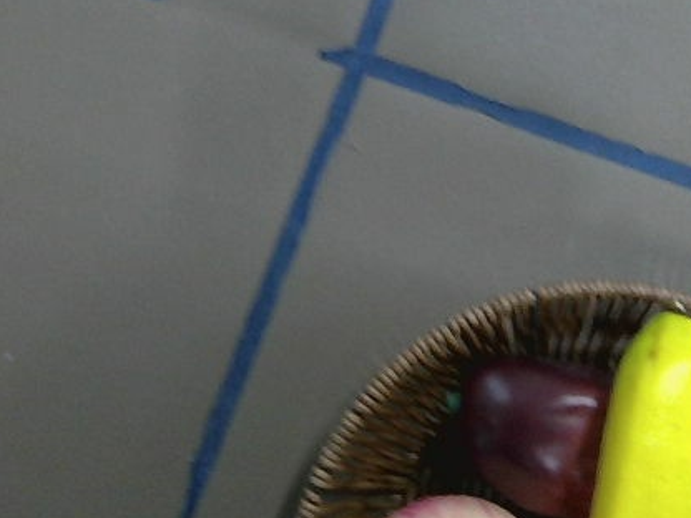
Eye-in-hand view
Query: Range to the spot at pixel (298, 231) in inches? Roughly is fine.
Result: 13 inches
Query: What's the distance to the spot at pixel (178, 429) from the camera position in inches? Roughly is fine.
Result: 13 inches
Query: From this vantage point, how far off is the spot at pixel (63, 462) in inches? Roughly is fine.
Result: 14 inches
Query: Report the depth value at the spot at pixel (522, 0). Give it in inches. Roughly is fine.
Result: 13 inches
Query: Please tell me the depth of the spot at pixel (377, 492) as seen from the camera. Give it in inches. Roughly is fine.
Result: 13 inches
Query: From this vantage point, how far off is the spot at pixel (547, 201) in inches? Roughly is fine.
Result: 13 inches
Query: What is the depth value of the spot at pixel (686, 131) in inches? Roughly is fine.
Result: 13 inches
